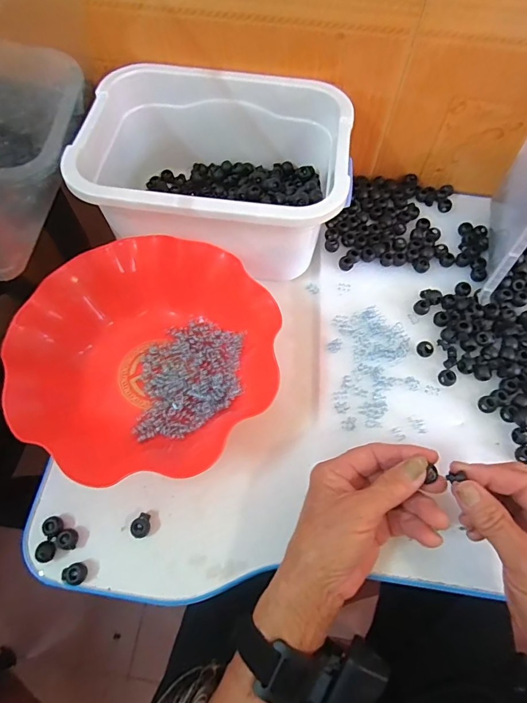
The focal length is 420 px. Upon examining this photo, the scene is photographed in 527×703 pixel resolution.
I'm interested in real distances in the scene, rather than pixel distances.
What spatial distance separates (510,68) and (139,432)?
48.7 centimetres

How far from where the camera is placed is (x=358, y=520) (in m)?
0.285

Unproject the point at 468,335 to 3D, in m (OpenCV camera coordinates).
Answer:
(0.198, -0.016, 0.404)

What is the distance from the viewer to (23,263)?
341 millimetres

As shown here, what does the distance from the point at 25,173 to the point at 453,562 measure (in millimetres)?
503

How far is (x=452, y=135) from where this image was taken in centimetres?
46.3

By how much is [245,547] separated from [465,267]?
0.364 meters

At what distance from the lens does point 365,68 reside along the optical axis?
1.363 ft

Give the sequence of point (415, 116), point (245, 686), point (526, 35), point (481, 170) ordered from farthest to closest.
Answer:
1. point (481, 170)
2. point (415, 116)
3. point (526, 35)
4. point (245, 686)

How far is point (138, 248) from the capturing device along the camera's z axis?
39.8 centimetres

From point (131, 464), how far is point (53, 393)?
0.354 feet

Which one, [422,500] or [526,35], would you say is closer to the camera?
[422,500]

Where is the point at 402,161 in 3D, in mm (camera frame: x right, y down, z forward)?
(167, -229, 502)

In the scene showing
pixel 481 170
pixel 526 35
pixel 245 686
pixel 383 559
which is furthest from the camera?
pixel 481 170

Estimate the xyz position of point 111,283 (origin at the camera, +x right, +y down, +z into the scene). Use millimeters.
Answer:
(-148, -66, 405)

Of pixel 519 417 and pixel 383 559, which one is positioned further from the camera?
pixel 519 417

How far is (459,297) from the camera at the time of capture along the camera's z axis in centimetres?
43.3

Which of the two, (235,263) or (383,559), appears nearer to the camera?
(383,559)

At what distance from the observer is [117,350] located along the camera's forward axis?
41.7cm

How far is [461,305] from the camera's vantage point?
16.71 inches

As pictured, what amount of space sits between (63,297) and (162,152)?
0.229m

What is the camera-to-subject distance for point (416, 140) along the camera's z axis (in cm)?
47.7

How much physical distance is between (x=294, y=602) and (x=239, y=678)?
6.0cm
